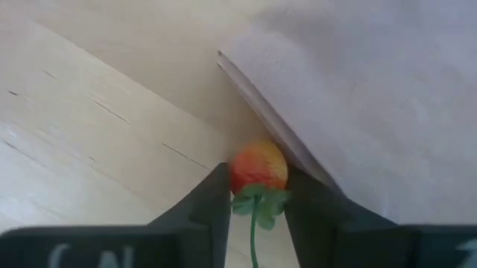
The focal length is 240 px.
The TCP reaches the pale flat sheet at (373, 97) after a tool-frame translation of 3.5 cm to the right, 3.9 cm up and 1.6 cm back.
